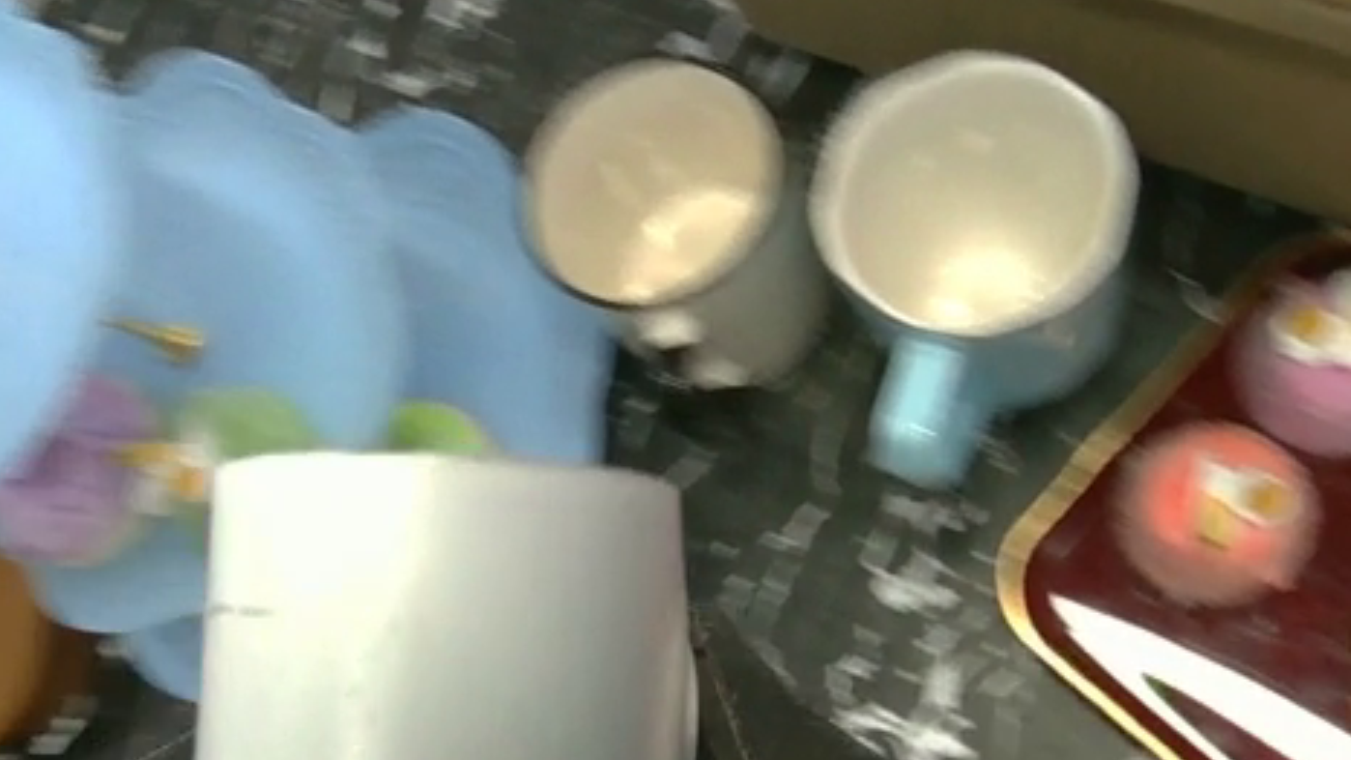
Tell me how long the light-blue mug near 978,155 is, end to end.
0.112 m
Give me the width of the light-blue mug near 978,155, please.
0.074 m
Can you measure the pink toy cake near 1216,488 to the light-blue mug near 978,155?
0.125 m
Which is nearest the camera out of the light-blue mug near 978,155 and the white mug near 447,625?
the white mug
